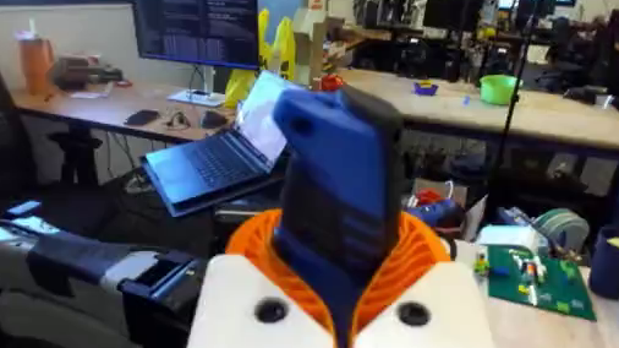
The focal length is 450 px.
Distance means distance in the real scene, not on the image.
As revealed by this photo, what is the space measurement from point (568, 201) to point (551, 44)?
5.65 metres

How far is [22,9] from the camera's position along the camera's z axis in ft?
7.17

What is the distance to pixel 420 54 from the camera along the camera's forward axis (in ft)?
9.37

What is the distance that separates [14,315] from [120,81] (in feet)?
6.78

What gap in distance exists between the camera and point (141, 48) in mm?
2103

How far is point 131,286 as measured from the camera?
0.38 metres

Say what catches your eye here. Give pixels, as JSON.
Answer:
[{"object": "screwdriver", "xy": [341, 199]}]

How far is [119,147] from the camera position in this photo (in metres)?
2.95

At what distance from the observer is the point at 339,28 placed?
4.55 meters

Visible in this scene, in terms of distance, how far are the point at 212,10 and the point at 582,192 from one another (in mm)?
1910

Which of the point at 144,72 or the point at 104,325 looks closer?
the point at 104,325

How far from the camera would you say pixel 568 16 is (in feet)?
21.44

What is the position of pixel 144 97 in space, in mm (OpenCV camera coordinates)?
(-745, -347, 2076)

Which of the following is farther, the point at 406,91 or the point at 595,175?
the point at 595,175

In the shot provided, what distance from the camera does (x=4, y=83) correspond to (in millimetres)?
1894

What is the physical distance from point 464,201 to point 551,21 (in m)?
6.84

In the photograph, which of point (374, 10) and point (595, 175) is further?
point (374, 10)

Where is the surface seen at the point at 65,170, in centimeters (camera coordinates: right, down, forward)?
(-112.0, -1.3, 210.6)
